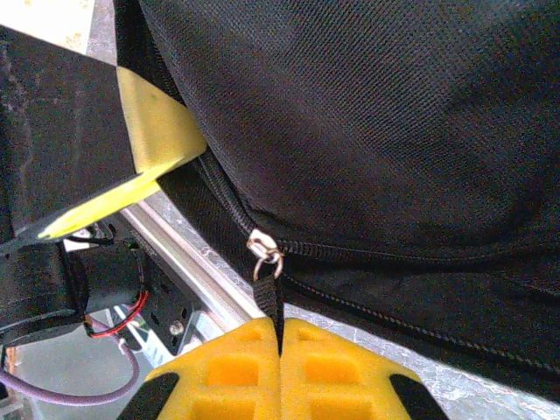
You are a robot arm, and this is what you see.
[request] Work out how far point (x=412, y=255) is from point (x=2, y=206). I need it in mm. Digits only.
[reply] 131
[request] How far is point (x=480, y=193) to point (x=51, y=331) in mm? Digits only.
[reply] 312
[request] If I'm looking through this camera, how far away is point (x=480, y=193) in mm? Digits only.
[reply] 114
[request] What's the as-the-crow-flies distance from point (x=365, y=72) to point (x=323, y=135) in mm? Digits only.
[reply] 26
